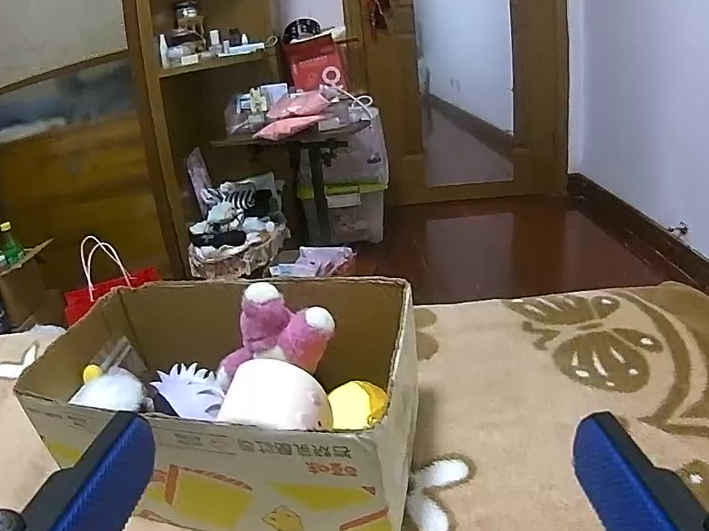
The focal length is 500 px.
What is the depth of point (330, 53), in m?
1.627
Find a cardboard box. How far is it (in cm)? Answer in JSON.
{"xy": [251, 482], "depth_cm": 24.4}
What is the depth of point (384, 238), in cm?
182.3
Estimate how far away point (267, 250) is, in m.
1.383
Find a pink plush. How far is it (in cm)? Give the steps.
Pixel: (274, 332)
Endpoints: (241, 334), (319, 360)
Size in pixels = √((319 − 241)² + (360 − 334)²) = 82 px
Physical size ≈ 5.5 cm
Depth = focal length × physical size / size in pixels = 500 × 5.5 / 82 = 33.5 cm
